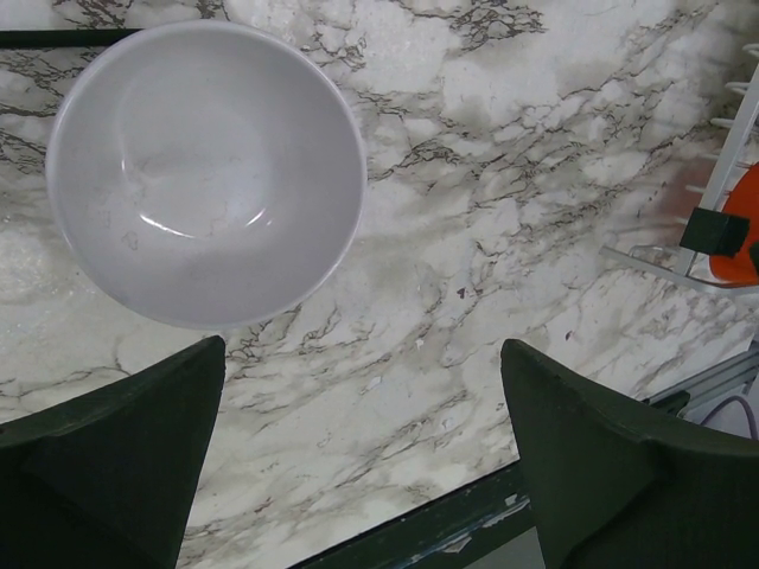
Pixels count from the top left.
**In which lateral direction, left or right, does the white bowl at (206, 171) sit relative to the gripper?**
left

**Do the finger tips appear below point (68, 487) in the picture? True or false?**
false

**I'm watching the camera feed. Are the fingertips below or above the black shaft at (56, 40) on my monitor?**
below

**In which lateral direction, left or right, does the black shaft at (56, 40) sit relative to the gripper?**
left

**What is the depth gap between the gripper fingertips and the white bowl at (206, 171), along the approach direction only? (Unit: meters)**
0.091

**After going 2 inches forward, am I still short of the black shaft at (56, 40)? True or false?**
true

